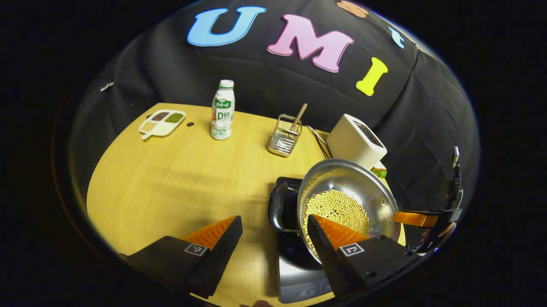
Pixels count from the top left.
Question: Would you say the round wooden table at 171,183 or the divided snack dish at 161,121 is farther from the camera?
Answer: divided snack dish

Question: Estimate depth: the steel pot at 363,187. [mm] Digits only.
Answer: 285

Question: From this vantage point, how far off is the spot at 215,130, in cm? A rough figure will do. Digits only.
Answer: 38

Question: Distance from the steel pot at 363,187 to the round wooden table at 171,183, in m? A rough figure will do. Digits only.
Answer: 0.47

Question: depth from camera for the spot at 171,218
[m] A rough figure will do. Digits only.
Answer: 0.19

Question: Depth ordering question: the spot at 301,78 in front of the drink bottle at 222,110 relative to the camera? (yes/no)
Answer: no

